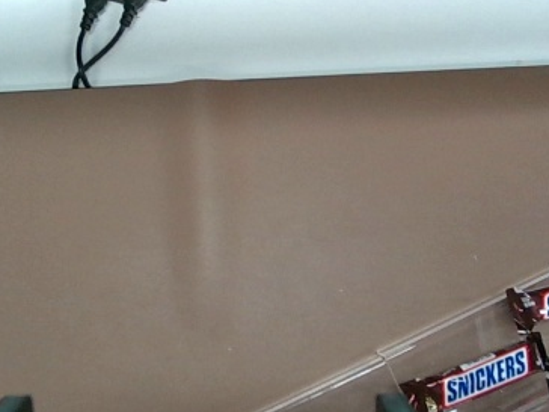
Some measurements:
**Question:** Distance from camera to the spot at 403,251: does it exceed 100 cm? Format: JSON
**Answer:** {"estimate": false}

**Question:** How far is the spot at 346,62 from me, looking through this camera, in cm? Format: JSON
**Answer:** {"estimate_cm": 68.7}

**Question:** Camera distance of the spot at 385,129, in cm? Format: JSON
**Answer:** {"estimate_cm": 66.1}

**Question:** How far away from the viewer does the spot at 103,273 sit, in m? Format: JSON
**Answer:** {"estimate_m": 0.593}

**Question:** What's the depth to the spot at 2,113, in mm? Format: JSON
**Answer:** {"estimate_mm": 647}

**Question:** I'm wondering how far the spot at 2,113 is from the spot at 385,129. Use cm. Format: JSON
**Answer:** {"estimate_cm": 42.2}

